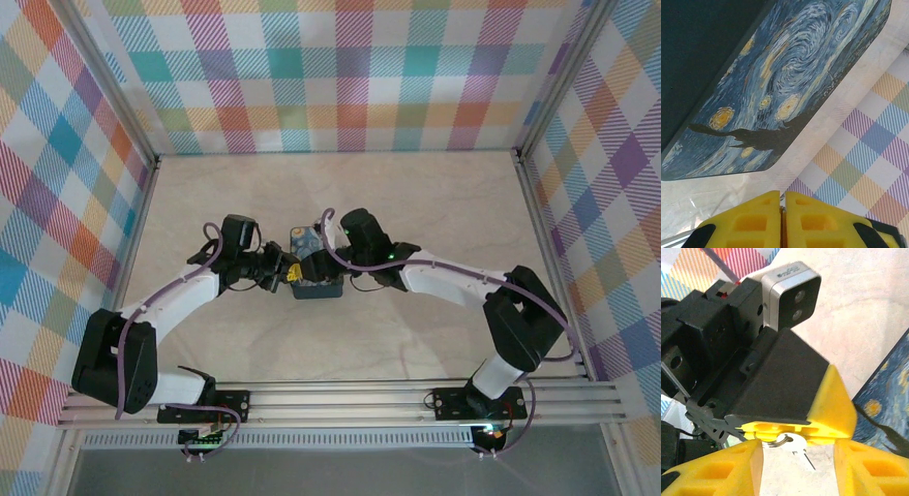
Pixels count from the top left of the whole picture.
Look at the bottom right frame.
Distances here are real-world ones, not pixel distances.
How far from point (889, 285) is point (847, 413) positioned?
229mm

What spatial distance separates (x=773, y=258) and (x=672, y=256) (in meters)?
0.248

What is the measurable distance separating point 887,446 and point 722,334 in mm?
131

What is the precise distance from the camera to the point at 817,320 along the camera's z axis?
1.093 feet

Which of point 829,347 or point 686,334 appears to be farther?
point 829,347

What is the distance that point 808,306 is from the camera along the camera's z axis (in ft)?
0.541

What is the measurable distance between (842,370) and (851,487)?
218 millimetres

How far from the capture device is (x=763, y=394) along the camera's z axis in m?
0.096

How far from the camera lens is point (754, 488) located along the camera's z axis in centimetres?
7.8

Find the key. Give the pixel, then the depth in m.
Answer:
[796, 451], 0.126 m

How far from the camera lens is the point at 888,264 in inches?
10.72

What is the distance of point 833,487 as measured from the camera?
23.1 centimetres

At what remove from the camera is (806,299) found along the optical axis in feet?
0.514

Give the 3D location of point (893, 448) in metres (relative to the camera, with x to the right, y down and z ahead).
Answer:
(0.076, 0.053, 0.137)

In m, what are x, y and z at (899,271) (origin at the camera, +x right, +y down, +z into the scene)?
(0.151, -0.132, 0.259)

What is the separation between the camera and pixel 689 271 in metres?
0.495

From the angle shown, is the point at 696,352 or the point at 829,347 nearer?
the point at 696,352
